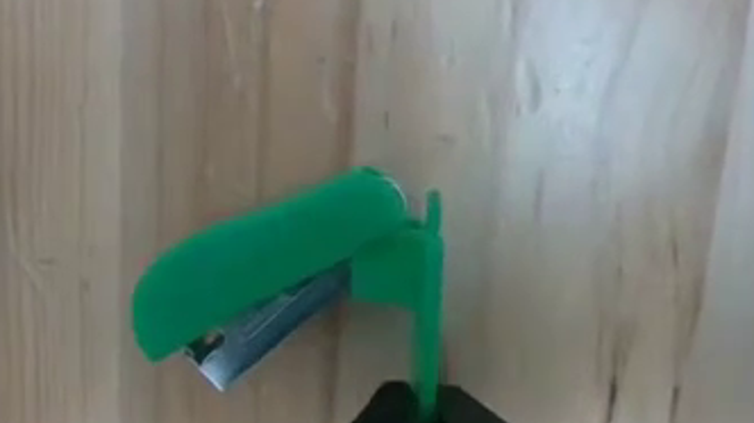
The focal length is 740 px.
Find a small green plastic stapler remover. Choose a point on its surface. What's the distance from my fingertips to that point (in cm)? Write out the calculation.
Where the fingertips would meet: pixel (429, 415), depth ≈ 10.9 cm
Small green plastic stapler remover: pixel (330, 246), depth ≈ 9.9 cm
Forward = object depth - fingertip depth = 9.9 - 10.9 = -1.0 cm
Right of the fingertips ≈ -1.4 cm
Down from the fingertips ≈ -2.4 cm
Straight-line distance = √(forward² + right² + down²) = √((-1.0)² + (-1.4)² + (-2.4)²) = 3.0 cm
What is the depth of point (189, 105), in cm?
10.6
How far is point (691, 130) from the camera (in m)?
0.104
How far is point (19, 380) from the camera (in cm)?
11.6
